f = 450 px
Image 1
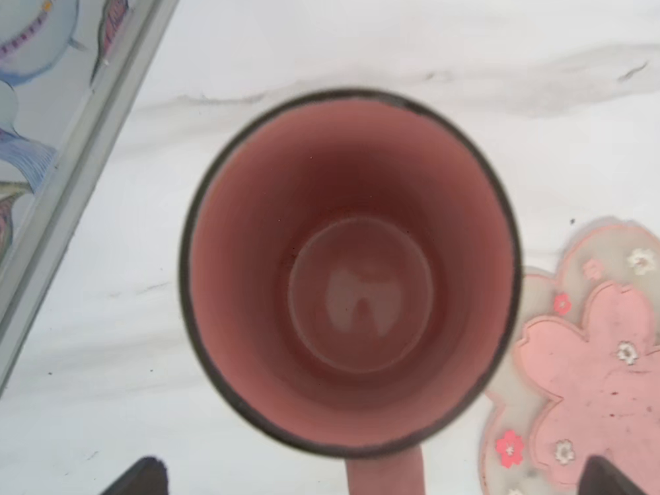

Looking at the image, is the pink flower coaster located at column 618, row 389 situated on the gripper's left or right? Right, as far as I can tell.
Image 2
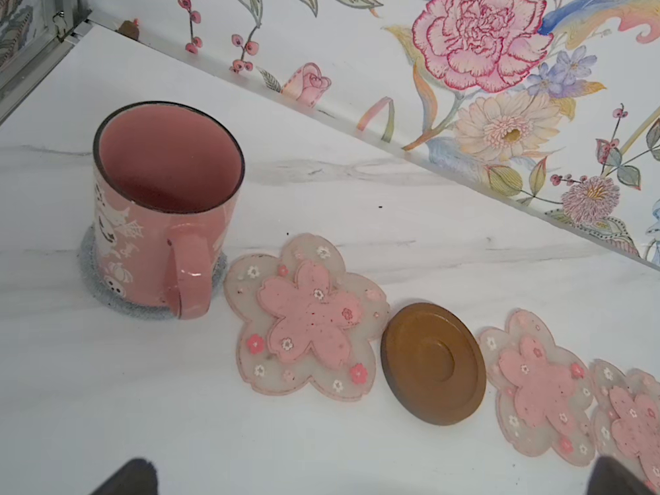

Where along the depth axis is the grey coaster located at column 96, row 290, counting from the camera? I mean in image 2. 33.4 centimetres or so.
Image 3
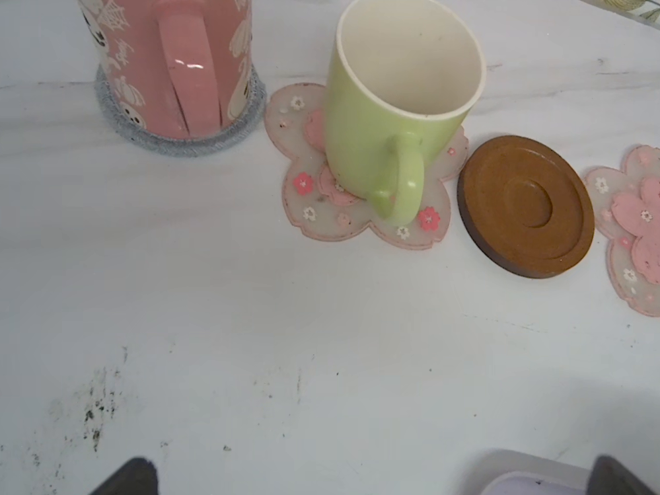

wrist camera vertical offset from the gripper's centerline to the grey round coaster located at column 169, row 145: Go 0.5 centimetres up.
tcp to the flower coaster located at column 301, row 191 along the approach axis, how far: 22.1 centimetres along the approach axis.
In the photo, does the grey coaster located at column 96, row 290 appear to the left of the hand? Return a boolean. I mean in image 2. True
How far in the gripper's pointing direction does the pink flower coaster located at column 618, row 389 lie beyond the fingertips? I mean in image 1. Close to 10.4 centimetres.
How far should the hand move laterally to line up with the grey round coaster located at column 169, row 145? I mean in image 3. 12.9 centimetres left.
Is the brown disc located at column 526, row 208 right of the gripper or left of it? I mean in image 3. From what I can see, right.
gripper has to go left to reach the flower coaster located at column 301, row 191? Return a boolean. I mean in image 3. True
